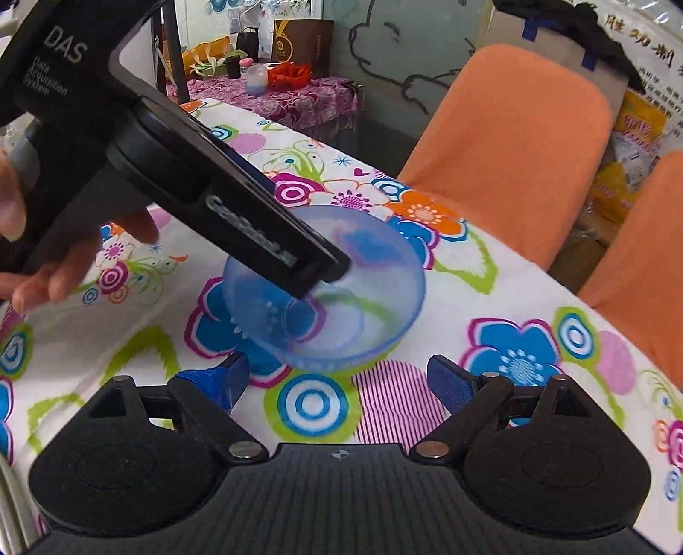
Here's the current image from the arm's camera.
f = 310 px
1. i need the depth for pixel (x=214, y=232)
9.2 centimetres
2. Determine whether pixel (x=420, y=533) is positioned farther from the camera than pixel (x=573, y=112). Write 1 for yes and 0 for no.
0
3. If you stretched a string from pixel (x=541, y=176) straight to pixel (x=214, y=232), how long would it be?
60.6 centimetres
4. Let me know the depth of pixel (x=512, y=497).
3.9 centimetres
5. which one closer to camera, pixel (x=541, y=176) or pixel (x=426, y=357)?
Pixel (x=426, y=357)
